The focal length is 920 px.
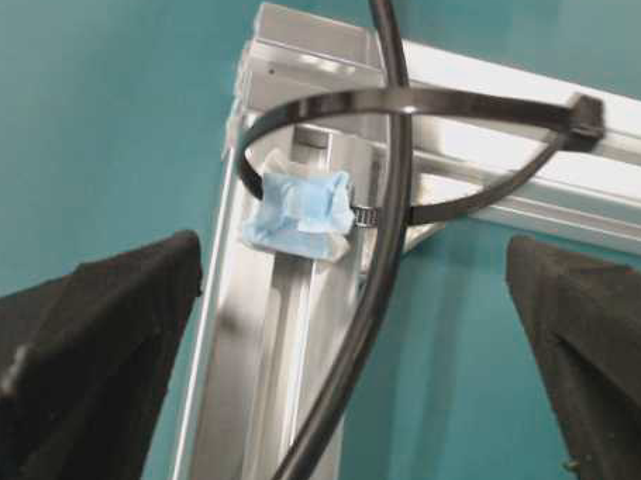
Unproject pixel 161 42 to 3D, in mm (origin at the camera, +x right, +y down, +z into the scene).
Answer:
(-39, -49, 226)

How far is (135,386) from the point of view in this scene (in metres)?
0.129

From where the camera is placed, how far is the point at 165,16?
0.228m

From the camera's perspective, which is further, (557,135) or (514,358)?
(514,358)

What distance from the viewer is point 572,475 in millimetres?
223

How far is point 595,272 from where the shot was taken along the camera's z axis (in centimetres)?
12.6

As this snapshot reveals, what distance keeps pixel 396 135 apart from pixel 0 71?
0.095 m

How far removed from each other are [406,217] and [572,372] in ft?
0.194

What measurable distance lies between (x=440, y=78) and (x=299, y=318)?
0.215ft

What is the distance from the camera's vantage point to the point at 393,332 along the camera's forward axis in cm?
22.0

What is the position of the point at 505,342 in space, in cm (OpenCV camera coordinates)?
(4.6, 2.6, 22.8)

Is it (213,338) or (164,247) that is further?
(213,338)

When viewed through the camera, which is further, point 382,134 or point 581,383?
point 382,134

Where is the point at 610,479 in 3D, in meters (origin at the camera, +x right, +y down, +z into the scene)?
(0.038, 0.031, 0.119)

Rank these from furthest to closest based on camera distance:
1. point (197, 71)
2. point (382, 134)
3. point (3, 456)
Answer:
point (197, 71) > point (382, 134) > point (3, 456)

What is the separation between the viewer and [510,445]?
0.723 ft

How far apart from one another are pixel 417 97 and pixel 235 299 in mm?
63

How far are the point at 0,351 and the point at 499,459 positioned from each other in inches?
5.96

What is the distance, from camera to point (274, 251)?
0.610 feet

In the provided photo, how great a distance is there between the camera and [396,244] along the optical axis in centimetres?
17.8

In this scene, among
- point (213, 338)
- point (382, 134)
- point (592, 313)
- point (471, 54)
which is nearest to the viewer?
point (592, 313)

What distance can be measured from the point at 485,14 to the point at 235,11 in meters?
0.071

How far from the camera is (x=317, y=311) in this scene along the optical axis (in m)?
0.186
